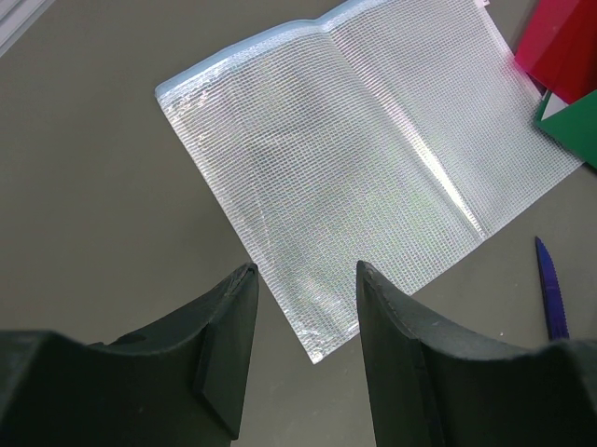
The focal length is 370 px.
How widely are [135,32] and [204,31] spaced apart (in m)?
0.05

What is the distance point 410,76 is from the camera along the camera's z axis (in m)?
0.33

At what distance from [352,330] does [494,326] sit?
0.421ft

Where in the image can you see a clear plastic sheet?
[373,149]

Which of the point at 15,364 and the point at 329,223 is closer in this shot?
the point at 15,364

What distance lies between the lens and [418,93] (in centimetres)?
32.4

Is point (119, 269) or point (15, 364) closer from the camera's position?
point (15, 364)

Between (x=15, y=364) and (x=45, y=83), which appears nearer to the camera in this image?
(x=15, y=364)

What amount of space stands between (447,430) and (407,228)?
25.2 centimetres

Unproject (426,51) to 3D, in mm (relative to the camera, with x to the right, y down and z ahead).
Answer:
(113, -159, 332)

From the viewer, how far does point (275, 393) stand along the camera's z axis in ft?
0.86

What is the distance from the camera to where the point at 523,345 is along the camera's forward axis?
0.31 meters

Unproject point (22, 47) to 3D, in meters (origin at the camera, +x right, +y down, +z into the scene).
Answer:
(-0.205, -0.130, 0.264)

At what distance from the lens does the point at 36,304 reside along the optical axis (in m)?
0.24

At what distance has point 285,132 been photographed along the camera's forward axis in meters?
0.29

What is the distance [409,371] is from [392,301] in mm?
31

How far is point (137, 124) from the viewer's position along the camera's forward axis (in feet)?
0.89

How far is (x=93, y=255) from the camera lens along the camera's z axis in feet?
0.83
